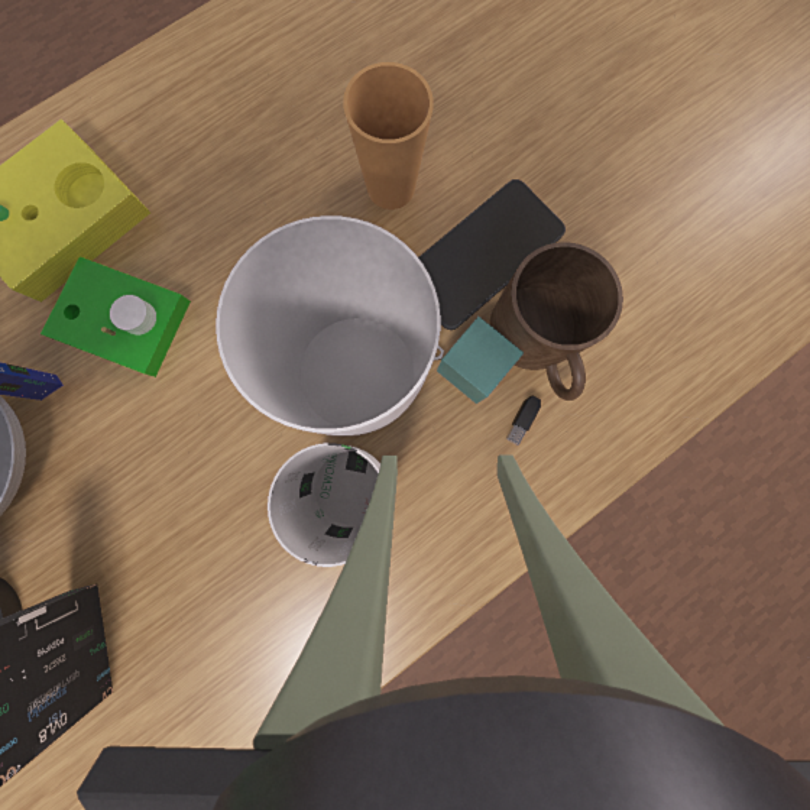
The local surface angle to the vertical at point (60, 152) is 90 degrees.
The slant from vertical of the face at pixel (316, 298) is 4 degrees.
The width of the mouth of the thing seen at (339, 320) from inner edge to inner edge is 12 cm.
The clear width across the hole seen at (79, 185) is 4 cm.
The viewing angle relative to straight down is 7 degrees.
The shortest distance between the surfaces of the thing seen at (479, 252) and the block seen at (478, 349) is 1 cm.
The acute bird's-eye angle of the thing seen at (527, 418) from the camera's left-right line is 61 degrees.
